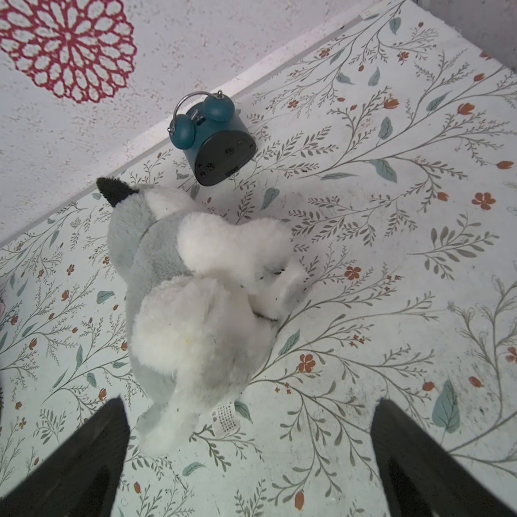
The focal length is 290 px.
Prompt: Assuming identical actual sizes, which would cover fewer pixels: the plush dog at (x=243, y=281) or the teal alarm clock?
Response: the teal alarm clock

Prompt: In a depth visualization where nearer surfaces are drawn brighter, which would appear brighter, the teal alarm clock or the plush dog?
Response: the plush dog

